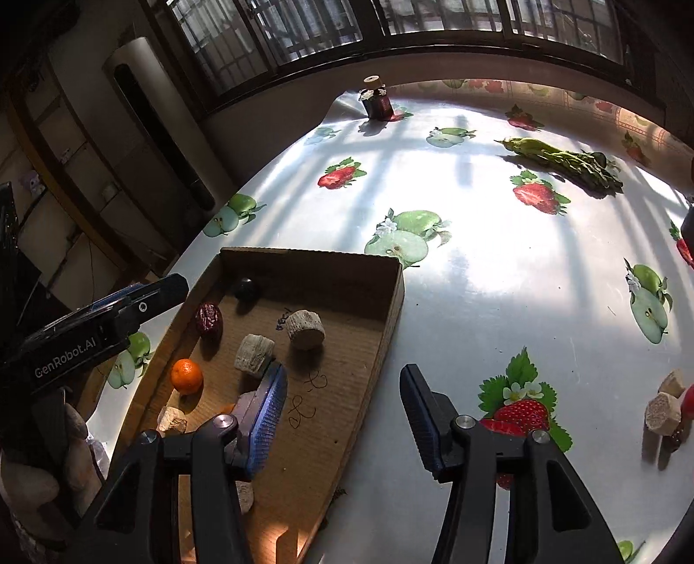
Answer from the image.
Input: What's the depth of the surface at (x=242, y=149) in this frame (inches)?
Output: 63 in
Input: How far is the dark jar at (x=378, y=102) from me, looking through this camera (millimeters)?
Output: 456 mm
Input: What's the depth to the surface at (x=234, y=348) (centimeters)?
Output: 22 cm
